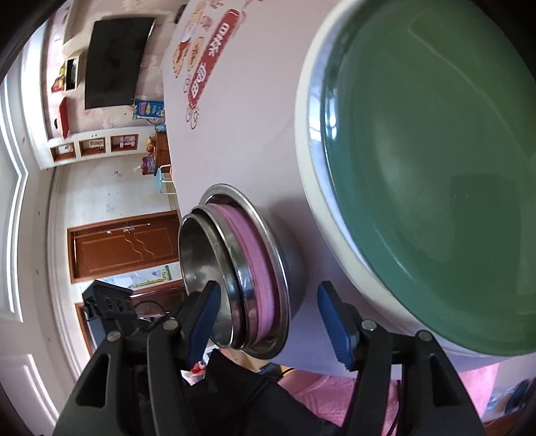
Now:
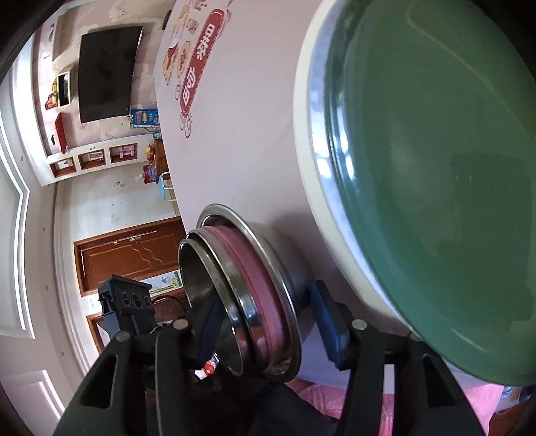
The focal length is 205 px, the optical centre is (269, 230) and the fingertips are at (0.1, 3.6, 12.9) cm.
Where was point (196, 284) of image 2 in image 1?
[192, 261]
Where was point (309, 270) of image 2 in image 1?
[301, 254]
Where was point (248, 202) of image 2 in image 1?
[248, 191]
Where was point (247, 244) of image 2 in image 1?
[248, 221]
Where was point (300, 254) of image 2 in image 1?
[294, 238]
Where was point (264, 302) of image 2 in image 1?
[260, 275]
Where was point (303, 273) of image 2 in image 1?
[296, 255]
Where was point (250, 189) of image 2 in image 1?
[250, 178]
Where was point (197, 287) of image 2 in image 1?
[195, 262]
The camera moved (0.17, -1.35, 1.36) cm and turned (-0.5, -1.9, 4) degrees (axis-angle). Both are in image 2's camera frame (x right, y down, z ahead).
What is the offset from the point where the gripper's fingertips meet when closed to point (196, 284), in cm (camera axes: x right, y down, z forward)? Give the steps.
Match in image 1: (192, 261)
Lens distortion: too large to triangulate
Estimated depth ≈ 17.2 cm
Right of the camera ≈ -6.6 cm
Down from the camera ≈ 4.9 cm
From the fingertips = (right, down, depth) - fingertips = (-6.6, 4.9, 17.2) - (0.1, 3.6, 12.9) = (-6.7, 1.3, 4.3) cm
Is that point where the fingertips would close? no
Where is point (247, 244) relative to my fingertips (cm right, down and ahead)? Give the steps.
Match in image 1: (248, 221)
Lens distortion: small
With the camera's turn undone = (248, 221) rotated by (0.5, 1.9, -4) degrees = (254, 220)
Parallax in y = 220 - 244 = -24 px
Pixels from centre = 220 - 230 = -10 px
Depth = (focal length * move down - pixels from centre * move ahead) / parallax = (205 * (-1.35) - (-10) * 1.36) / (-24) = (-276.75 - (-13.6)) / (-24) = -263.15 / (-24) = 11.0 cm
Right of the camera = (x - centre x) * depth / focal length = (247 - 269) * 11.0 / 205 = -1.2 cm
Down from the camera = (y - centre y) * depth / focal length = (244 - 230) * 11.0 / 205 = 0.8 cm
From the fingertips = (right, down, depth) - fingertips = (-1.2, 0.8, 11.0) - (0.1, 3.6, 12.9) = (-1.3, -2.8, -1.9) cm
Is that point where the fingertips would close? no
